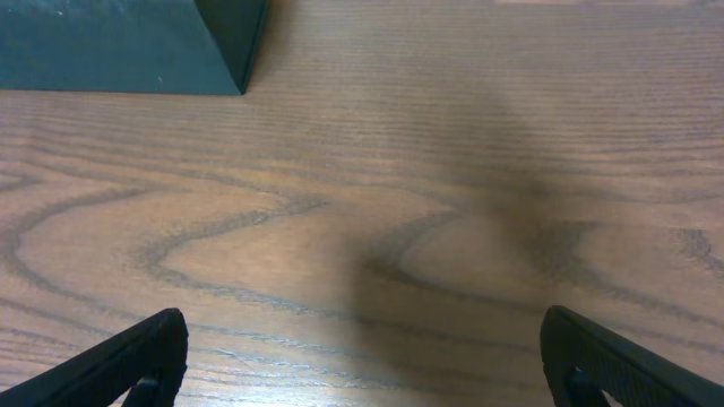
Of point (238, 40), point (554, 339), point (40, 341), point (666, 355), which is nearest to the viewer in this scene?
point (554, 339)

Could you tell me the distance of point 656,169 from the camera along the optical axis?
0.717 ft

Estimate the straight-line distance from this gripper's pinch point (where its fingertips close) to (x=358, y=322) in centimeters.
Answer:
10.5

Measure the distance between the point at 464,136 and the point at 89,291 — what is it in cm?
24.5

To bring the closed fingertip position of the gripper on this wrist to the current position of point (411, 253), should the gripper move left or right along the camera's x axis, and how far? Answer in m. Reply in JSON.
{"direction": "right", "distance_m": 0.030}

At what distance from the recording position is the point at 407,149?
0.235 meters

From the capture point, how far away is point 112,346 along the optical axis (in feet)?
0.239

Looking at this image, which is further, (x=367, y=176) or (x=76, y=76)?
(x=76, y=76)

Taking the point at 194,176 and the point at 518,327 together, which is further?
the point at 194,176

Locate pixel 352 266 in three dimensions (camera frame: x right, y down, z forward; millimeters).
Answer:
(-4, 36, 208)

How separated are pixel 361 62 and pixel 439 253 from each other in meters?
0.150

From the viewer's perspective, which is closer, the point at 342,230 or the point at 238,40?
the point at 342,230

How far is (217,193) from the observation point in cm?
23.1

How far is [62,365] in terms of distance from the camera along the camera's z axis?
0.066 metres

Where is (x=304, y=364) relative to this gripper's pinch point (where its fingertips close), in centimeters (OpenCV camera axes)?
(-2.8, 4.9, 9.4)

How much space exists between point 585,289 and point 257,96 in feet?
0.779

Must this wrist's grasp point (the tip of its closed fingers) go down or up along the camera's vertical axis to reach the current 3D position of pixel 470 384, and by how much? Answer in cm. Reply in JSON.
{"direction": "down", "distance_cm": 5.6}

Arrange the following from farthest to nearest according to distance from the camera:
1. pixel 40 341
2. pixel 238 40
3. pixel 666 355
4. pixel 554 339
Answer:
pixel 238 40, pixel 40 341, pixel 666 355, pixel 554 339

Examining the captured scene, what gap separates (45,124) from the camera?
0.859 ft

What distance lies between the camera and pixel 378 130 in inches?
9.55

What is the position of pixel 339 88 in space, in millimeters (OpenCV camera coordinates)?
(-13, -80, 258)

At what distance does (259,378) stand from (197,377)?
1.30 inches

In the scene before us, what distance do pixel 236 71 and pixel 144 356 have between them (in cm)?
21.0

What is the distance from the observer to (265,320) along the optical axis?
199 millimetres

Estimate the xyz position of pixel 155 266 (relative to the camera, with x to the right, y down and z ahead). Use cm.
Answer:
(-12.0, 3.8, 21.5)

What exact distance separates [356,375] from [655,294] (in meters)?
0.162

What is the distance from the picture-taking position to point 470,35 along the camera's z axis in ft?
0.887
